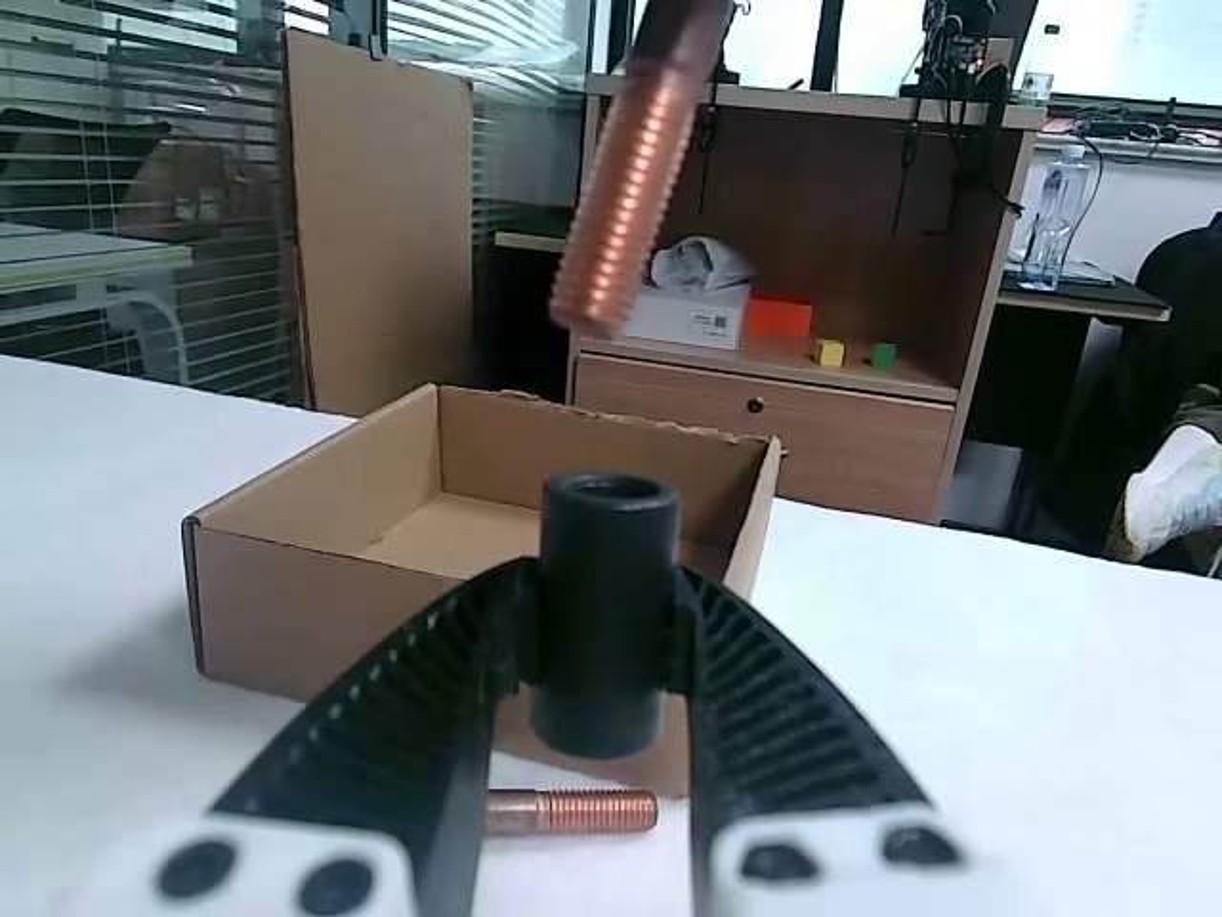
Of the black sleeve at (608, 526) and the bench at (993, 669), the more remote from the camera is the bench.
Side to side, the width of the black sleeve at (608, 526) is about 2.0 centimetres.
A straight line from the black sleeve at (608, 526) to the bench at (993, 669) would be 24.2 centimetres long.
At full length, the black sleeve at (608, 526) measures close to 4.2 centimetres.
